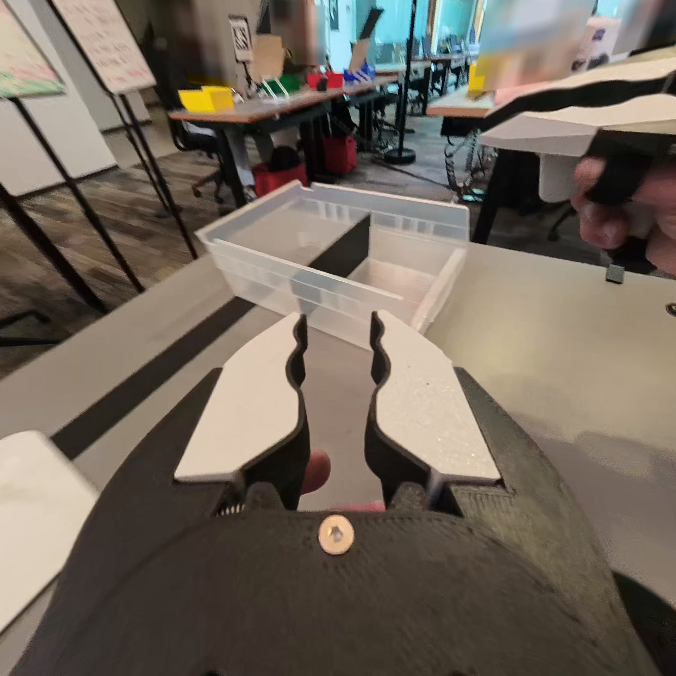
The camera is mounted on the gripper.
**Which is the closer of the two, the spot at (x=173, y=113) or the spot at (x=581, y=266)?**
The spot at (x=581, y=266).

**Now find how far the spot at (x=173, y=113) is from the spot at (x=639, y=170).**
2649 mm.

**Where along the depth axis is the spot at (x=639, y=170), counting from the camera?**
163 mm.

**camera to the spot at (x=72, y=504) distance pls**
238 mm.

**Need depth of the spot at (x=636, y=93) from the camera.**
174 mm.

